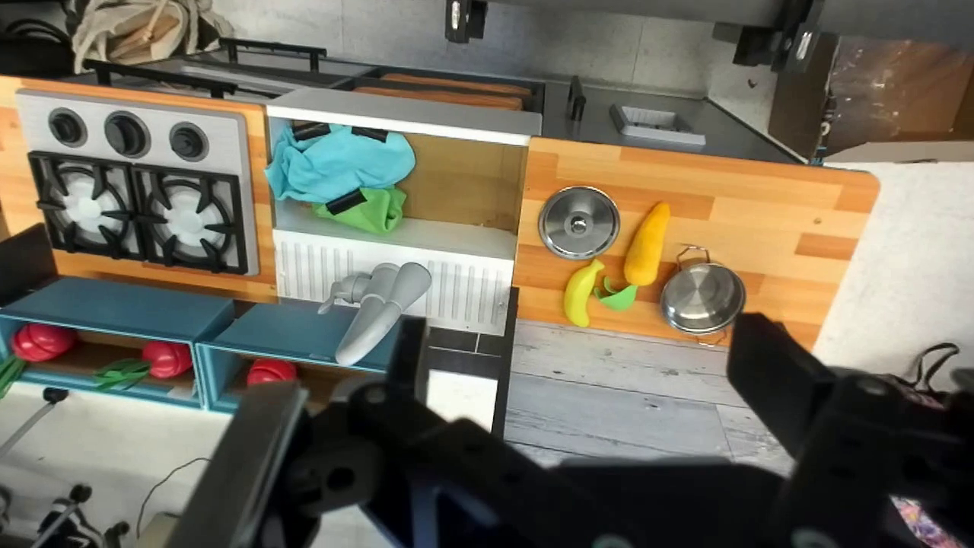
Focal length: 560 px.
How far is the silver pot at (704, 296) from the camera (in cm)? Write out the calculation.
True size ≈ 9.2 cm
Opposite edges: (686, 332), (720, 264)
Size in pixels = √((720 - 686)² + (332 - 264)²) = 76 px
Depth = focal length · true size / size in pixels = 560 · 9.2 / 76 = 67.8 cm
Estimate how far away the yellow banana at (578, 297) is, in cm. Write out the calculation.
True size ≈ 8.1 cm
Opposite edges: (572, 323), (588, 265)
Size in pixels = √((588 - 572)² + (323 - 265)²) = 60 px
Depth = focal length · true size / size in pixels = 560 · 8.1 / 60 = 75.6 cm
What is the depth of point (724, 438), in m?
0.574
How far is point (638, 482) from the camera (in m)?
0.091
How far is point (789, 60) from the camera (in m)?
0.432
